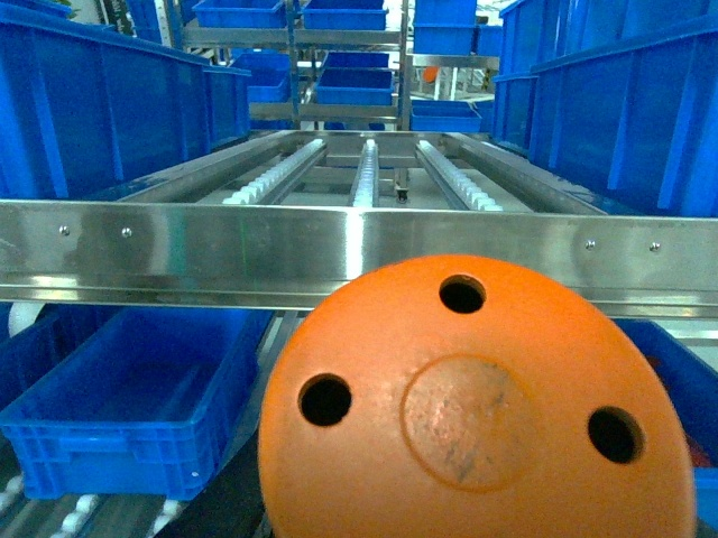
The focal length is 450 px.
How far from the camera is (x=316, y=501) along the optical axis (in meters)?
0.062

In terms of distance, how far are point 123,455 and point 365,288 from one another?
79.9 cm

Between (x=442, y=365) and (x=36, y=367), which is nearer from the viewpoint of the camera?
(x=442, y=365)

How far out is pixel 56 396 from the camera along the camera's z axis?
828 mm

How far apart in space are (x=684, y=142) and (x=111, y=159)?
576 millimetres

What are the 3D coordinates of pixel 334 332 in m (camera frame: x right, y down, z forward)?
(-0.005, 0.009, 0.075)

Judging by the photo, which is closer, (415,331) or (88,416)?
(415,331)

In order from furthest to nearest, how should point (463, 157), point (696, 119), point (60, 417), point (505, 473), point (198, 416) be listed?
1. point (463, 157)
2. point (60, 417)
3. point (198, 416)
4. point (696, 119)
5. point (505, 473)

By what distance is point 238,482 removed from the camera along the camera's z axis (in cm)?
7.6

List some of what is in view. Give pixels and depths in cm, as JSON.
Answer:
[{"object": "orange cap", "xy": [477, 405], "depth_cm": 6.6}]

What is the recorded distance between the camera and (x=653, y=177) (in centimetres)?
42.8

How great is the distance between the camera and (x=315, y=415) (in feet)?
0.245

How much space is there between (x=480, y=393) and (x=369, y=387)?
0.017 m

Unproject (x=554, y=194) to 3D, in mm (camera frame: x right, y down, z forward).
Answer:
(210, -96, 503)

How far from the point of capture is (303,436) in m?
0.067

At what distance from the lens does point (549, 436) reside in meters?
0.063

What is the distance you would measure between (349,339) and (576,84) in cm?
66.3

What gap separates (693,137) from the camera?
0.377 m
